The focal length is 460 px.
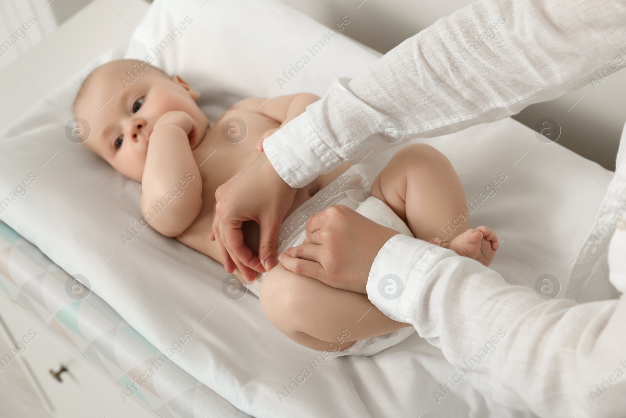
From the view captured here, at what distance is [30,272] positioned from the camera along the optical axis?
93cm

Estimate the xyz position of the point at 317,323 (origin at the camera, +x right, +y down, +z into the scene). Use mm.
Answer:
(7, 193, 773)

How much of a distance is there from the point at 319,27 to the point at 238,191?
2.13 feet

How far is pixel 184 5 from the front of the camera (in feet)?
4.61

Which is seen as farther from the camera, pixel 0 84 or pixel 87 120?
pixel 0 84

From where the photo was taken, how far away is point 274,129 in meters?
1.04

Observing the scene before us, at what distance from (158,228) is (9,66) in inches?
37.3

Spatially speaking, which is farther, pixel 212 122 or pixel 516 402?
pixel 212 122

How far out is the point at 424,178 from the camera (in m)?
0.88

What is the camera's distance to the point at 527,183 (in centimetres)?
98

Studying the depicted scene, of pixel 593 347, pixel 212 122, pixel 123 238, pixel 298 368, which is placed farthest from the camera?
pixel 212 122

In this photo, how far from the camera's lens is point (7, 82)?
1485mm

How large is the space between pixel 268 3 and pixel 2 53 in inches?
42.6

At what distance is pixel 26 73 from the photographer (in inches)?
58.3

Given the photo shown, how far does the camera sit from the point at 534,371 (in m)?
0.49

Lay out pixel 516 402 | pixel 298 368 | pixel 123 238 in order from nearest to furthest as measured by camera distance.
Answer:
pixel 516 402
pixel 298 368
pixel 123 238

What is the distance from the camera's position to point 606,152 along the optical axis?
1.20 metres

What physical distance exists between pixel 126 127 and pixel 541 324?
1.01 meters

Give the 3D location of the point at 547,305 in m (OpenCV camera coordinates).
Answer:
(0.26, 0.11, 0.52)

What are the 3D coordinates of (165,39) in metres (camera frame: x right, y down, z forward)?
(-0.46, -0.53, 1.42)

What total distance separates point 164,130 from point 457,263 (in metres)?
0.79

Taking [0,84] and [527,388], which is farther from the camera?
[0,84]

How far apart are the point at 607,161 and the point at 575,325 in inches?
36.5
